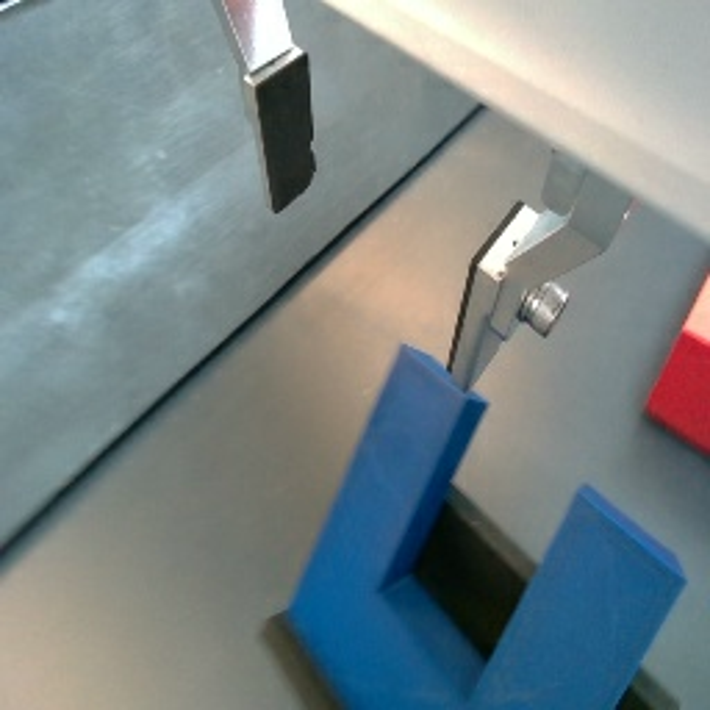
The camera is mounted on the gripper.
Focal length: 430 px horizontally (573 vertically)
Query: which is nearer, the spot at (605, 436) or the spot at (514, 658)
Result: The spot at (514, 658).
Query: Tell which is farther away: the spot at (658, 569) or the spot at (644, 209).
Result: The spot at (644, 209).
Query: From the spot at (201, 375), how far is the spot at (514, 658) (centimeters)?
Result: Approximately 23.1 cm.
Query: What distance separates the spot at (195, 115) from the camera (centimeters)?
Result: Approximately 30.9 cm.
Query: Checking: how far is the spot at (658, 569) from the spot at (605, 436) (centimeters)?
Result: Approximately 13.7 cm.
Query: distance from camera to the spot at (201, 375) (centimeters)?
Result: Approximately 29.6 cm.
